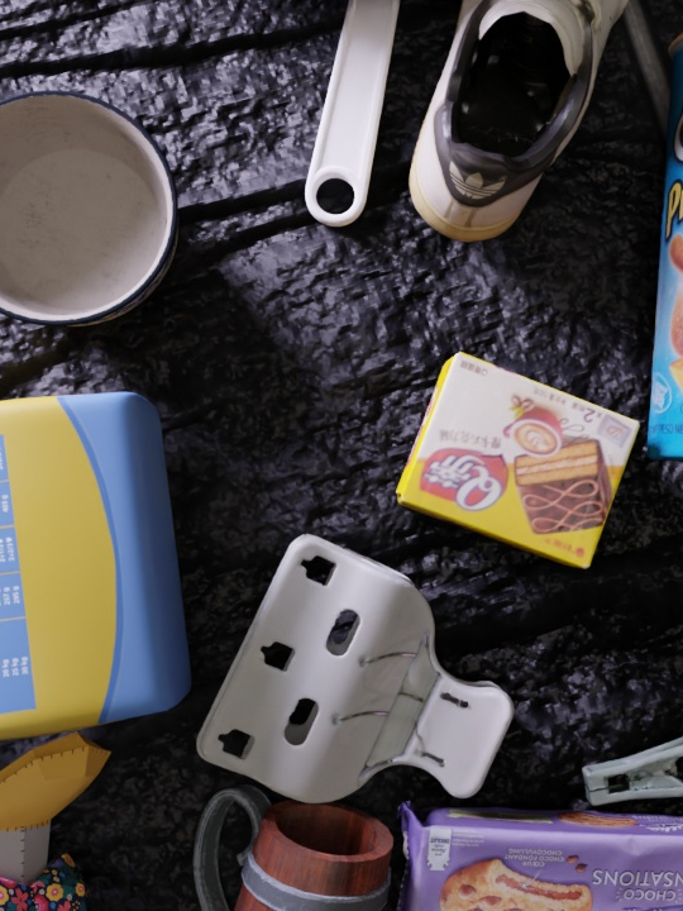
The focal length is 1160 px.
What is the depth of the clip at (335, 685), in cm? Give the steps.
Edges: (243, 639), (495, 755)
Physical span ≈ 14.6 cm
Apparent span = √((495 − 243)² + (755 − 639)²) = 277 px
Depth = focal length × physical span / apparent span = 1160 × 14.6 / 277 = 61.1 cm
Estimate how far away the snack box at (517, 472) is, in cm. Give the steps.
Edges: (418, 429), (613, 499)
Physical span ≈ 11.0 cm
Apparent span = √((613 − 418)² + (499 − 429)²) = 207 px
Depth = focal length × physical span / apparent span = 1160 × 11.0 / 207 = 61.6 cm
